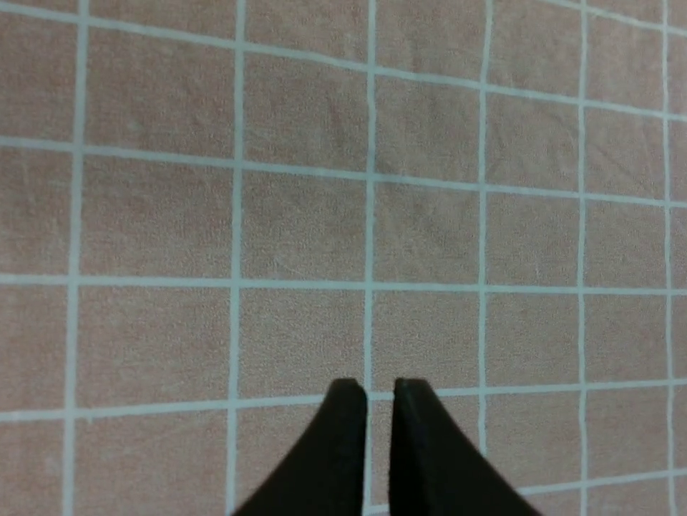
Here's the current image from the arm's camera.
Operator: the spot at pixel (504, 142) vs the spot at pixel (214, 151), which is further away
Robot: It's the spot at pixel (504, 142).
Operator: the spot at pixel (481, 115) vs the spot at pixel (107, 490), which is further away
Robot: It's the spot at pixel (481, 115).
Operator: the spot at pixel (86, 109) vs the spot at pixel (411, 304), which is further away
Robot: It's the spot at pixel (411, 304).
